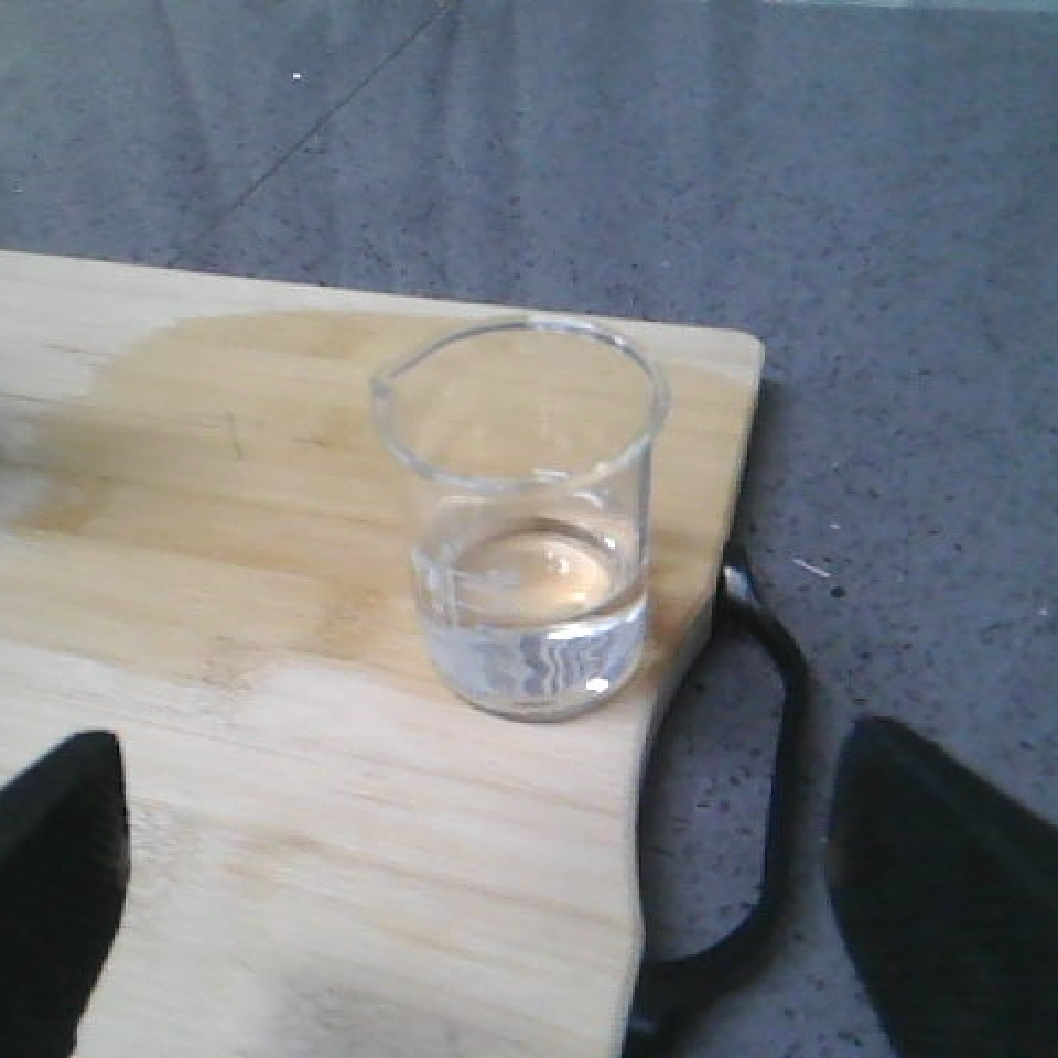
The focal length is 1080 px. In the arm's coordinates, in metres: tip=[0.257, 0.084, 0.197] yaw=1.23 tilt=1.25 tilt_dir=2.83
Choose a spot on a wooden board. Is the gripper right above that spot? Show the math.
Wooden board: pixel (100, 505)
Where the gripper would land: (541, 1055)
Error right in the image ≈ -0.096 m
Error up in the image ≈ 0.130 m
Image right, in the arm's axes = (cos(yaw), sin(yaw)) = (cos(1.23), sin(1.23)) = (0.334, 0.942)
Image up, in the arm's axes = (-sin(yaw), cos(yaw)) = (-0.942, 0.334)
Move = error right * image right + error up * image up = -0.096 * (0.334, 0.942) + 0.130 * (-0.942, 0.334) = (-0.155, -0.047) m
Goal = tip + move = (0.257, 0.084) + (-0.155, -0.047) = (0.102, 0.037) m
Length of the move = sqrt((-0.155)^2 + (-0.047)^2) = 0.162 m
Lined up (within 0.02 m)? 0.162 >= 0.02, so no
